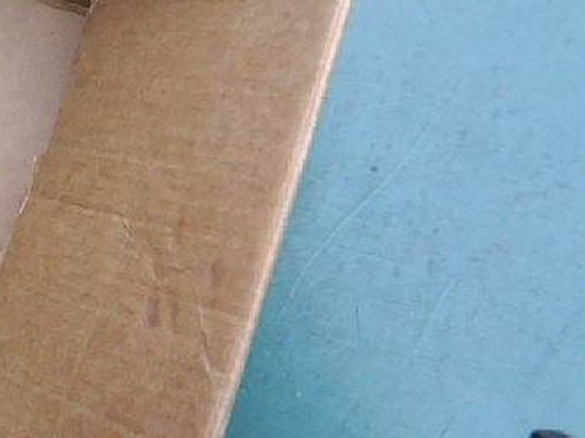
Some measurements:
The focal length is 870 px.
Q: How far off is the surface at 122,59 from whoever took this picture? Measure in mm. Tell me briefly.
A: Seen from the camera, the surface at 122,59 lies at a depth of 258 millimeters.
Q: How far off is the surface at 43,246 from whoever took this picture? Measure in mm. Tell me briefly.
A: Seen from the camera, the surface at 43,246 lies at a depth of 250 millimeters.
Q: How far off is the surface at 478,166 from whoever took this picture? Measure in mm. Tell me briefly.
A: Seen from the camera, the surface at 478,166 lies at a depth of 323 millimeters.
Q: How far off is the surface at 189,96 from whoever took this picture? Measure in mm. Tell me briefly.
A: Seen from the camera, the surface at 189,96 lies at a depth of 235 millimeters.
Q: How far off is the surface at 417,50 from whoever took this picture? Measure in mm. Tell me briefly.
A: Seen from the camera, the surface at 417,50 lies at a depth of 327 millimeters.
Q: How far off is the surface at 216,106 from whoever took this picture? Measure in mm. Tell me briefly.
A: Seen from the camera, the surface at 216,106 lies at a depth of 228 millimeters.
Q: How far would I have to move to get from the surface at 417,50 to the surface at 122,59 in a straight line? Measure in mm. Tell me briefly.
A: Measured point to point, the surface at 417,50 and the surface at 122,59 are 118 millimeters apart.
